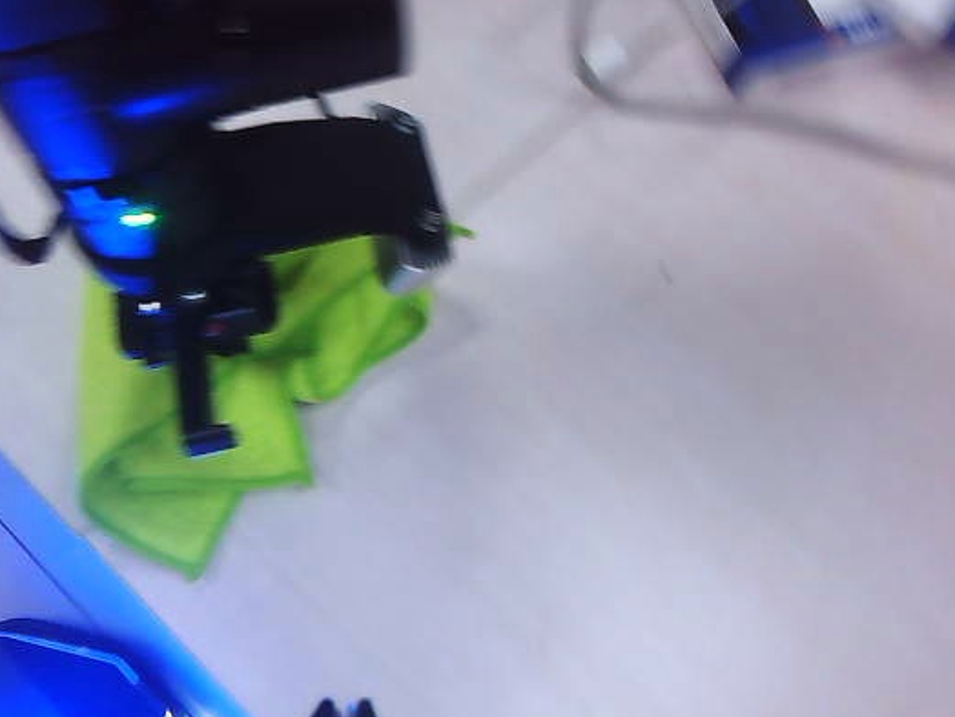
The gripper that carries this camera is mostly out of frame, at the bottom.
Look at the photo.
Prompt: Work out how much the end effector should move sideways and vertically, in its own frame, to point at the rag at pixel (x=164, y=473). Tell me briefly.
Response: Go 107 mm left and 138 mm down.

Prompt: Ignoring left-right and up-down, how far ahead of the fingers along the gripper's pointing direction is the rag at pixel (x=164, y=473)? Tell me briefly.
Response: About 223 mm.

